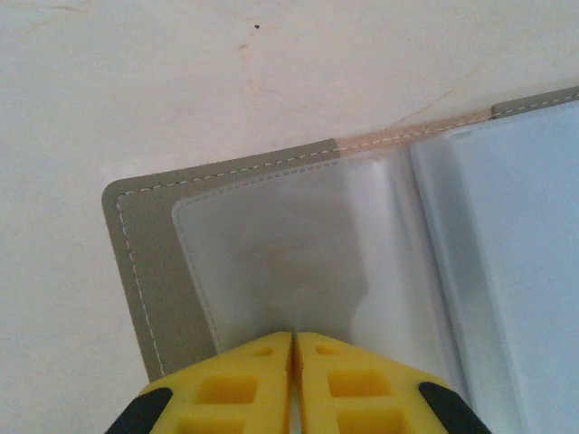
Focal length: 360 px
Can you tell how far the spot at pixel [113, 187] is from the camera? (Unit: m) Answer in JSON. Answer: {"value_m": 0.097}
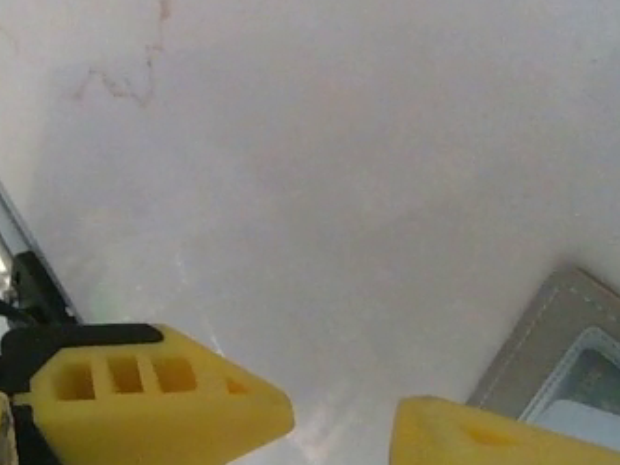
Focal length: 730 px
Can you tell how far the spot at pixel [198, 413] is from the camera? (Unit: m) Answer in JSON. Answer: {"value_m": 0.172}
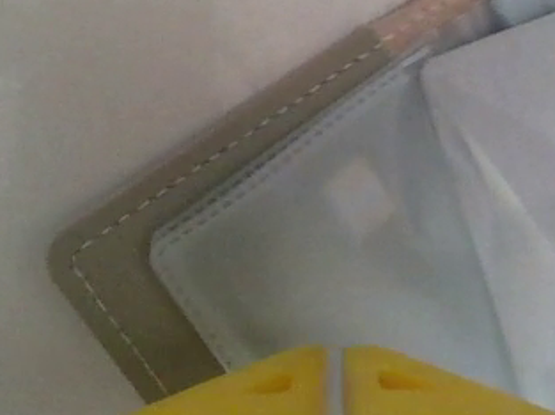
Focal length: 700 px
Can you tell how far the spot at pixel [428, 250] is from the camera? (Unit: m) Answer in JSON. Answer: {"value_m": 0.112}
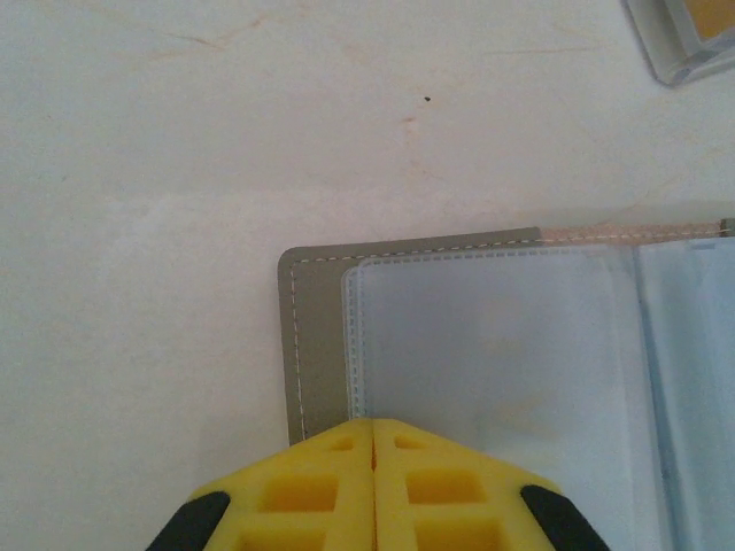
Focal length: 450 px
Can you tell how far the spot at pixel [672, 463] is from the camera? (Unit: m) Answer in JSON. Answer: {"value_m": 0.094}
